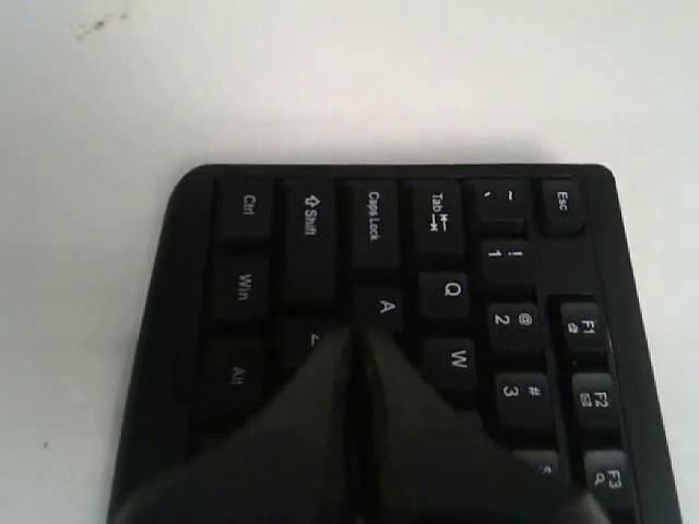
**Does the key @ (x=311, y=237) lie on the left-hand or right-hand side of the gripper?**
Left.

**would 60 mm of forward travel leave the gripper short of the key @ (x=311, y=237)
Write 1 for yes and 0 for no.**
0

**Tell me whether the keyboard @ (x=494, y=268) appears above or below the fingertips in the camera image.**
Above.

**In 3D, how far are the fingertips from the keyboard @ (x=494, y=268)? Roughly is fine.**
59 mm.

